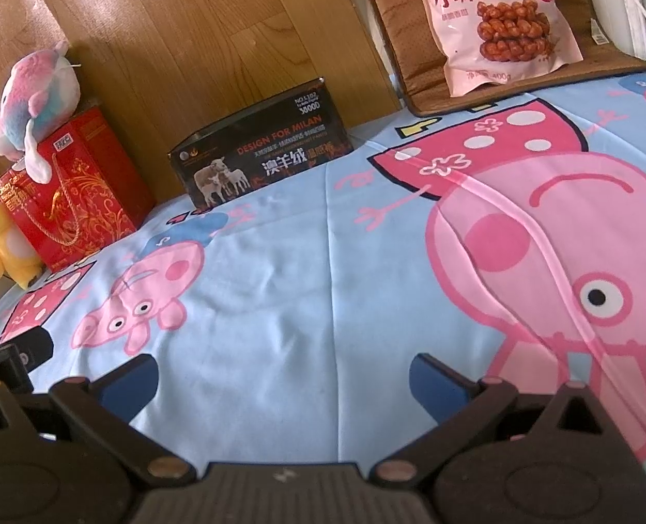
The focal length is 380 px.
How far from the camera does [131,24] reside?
42.2 cm

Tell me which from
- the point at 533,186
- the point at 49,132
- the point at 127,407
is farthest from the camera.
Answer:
the point at 49,132

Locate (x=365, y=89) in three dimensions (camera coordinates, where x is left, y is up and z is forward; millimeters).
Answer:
(-64, 242, 503)

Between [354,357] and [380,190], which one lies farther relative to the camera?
[380,190]

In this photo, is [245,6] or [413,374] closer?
[413,374]

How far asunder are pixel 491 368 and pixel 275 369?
0.107 metres

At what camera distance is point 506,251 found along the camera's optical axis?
0.194 meters

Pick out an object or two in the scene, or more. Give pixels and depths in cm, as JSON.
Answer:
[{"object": "red gift bag", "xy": [73, 193], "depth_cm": 45.8}]

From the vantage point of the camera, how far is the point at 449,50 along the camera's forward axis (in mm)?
400

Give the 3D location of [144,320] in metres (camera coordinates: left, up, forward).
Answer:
(0.143, -0.048, 0.284)

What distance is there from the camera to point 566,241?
18.0cm

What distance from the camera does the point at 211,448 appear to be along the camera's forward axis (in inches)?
6.45

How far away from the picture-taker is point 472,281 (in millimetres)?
189

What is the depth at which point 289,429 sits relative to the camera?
16.1 centimetres

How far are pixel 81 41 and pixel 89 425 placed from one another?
2.003 ft

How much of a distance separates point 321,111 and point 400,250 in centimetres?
21.4

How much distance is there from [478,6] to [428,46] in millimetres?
115

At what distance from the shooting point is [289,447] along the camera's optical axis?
154mm
